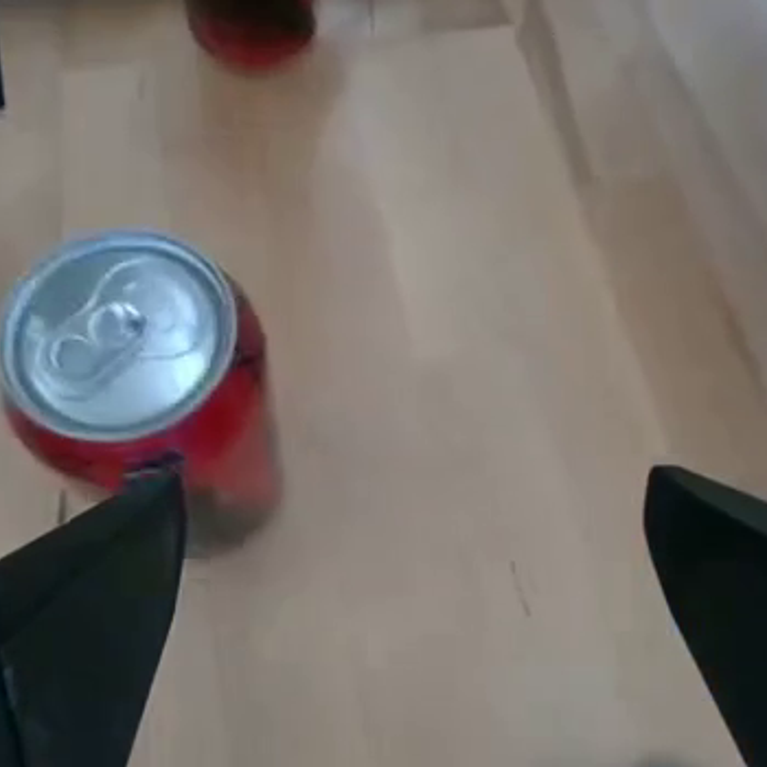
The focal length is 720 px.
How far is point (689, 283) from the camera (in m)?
0.318
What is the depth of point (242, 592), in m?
0.258
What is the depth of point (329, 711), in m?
0.243
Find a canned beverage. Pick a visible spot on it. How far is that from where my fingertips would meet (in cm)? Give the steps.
Where the fingertips would meet: at (418, 516), depth ≈ 10.9 cm
Canned beverage: at (134, 347), depth ≈ 16.2 cm
Forward = object depth − fingertip depth = 16.2 − 10.9 = 5.3 cm
Right of the fingertips ≈ -5.9 cm
Down from the fingertips ≈ -2.9 cm
Straight-line distance = √(forward² + right² + down²) = √(5.3² + (-5.9)² + (-2.9)²) = 8.4 cm
